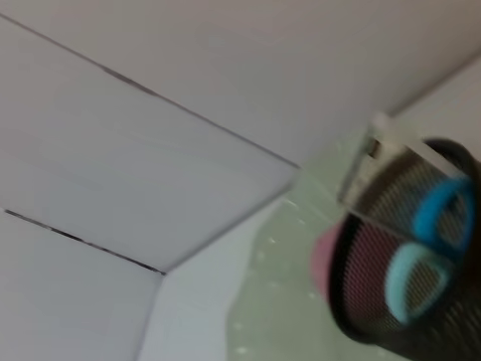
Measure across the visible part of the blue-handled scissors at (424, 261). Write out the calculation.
True span ≈ 5.2 cm
Opposite edges: (395, 317), (468, 178)
Span in pixels = √((468 − 395)² + (317 − 178)²) = 157 px
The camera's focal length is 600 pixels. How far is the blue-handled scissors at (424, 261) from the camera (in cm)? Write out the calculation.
Depth = focal length × true span ÷ span in pixels = 600 × 5.2 ÷ 157 = 19.9 cm
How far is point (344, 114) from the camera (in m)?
0.491
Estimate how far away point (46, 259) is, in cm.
85.2
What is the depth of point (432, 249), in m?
0.199
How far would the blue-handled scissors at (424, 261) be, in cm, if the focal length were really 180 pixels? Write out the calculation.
Depth = focal length × true span ÷ span in pixels = 180 × 5.2 ÷ 157 = 6.0 cm
